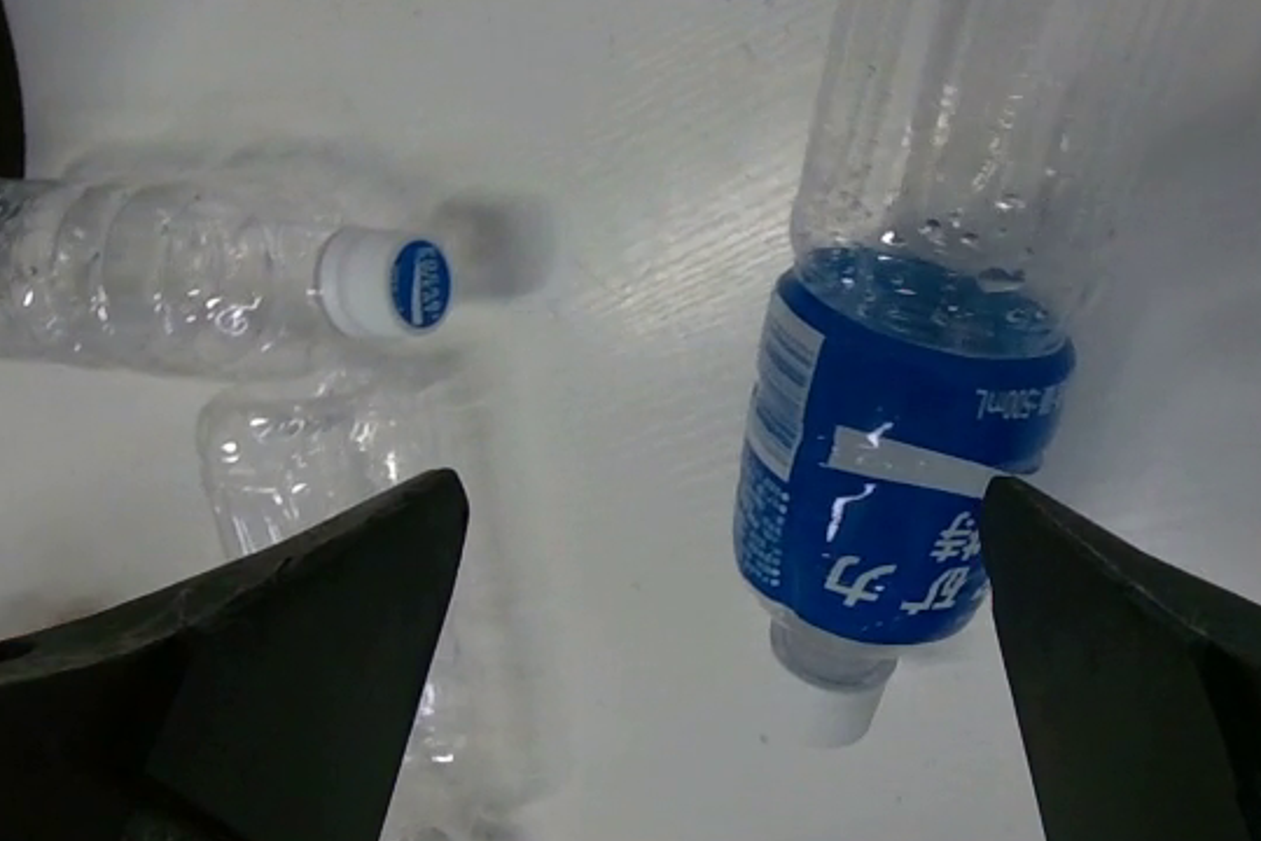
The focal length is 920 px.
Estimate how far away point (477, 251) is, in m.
0.28
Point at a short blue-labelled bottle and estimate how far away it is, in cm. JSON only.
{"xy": [1000, 12], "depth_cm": 19.9}
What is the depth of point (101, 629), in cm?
8.4
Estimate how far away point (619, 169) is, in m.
0.25
